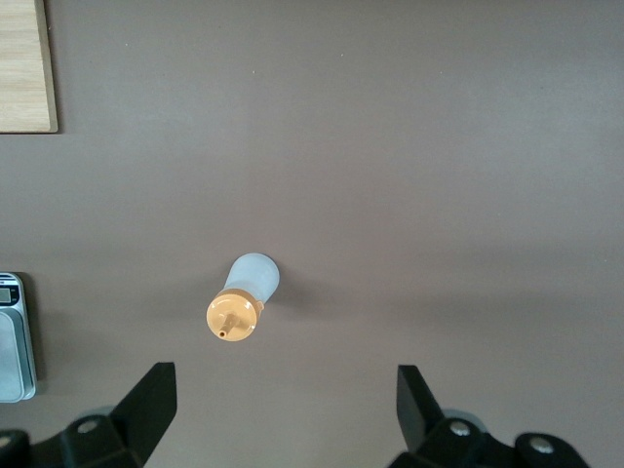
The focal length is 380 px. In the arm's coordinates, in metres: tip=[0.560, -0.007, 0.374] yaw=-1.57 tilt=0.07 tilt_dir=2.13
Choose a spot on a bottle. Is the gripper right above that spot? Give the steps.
Bottle: at (245, 297)
Where the gripper would land: (319, 237)
Gap right in the image: about -0.072 m
Gap up in the image: about -0.039 m
Image right, in the arm's axes = (cos(yaw), sin(yaw)) = (cos(-1.57), sin(-1.57)) = (0.001, -1.000)
Image up, in the arm's axes = (-sin(yaw), cos(yaw)) = (1.000, 0.001)
Move = gap right * image right + gap up * image up = -0.072 * (0.001, -1.000) + (-0.039) * (1.000, 0.001) = (-0.039, 0.072) m
Target = tip + move = (0.560, -0.007) + (-0.039, 0.072) = (0.521, 0.065) m
Length of the move = sqrt((-0.039)^2 + 0.072^2) = 0.082 m
Lined up (within 0.02 m)? 0.082 >= 0.02, so no
